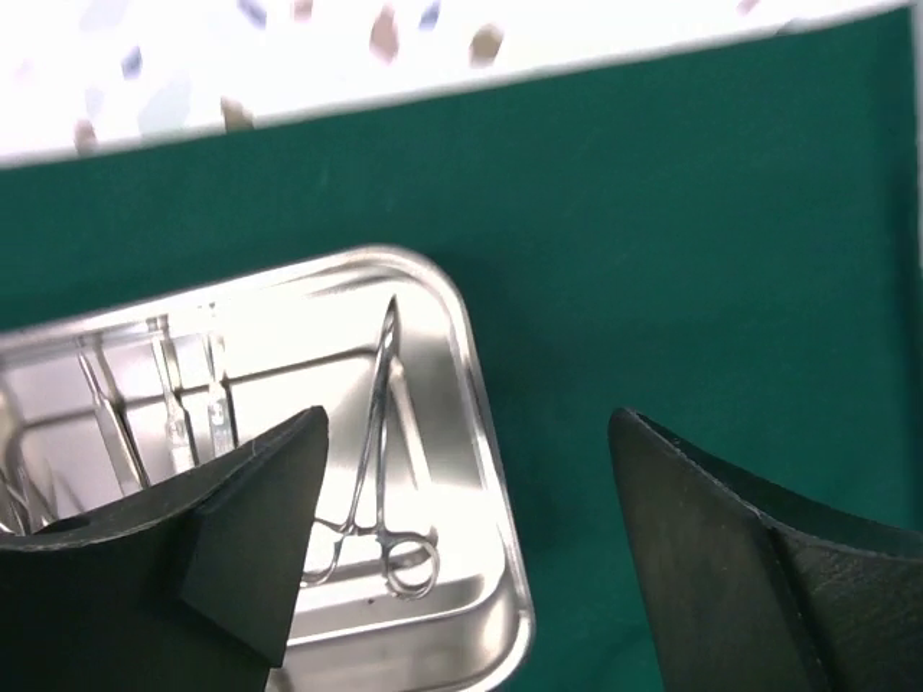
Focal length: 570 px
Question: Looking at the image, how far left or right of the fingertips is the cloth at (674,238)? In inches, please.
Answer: 3.2 right

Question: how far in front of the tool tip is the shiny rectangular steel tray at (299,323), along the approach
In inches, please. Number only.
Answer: 2.9

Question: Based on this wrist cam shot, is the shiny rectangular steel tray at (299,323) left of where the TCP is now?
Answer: yes

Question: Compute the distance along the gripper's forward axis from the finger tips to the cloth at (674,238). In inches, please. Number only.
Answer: 3.8

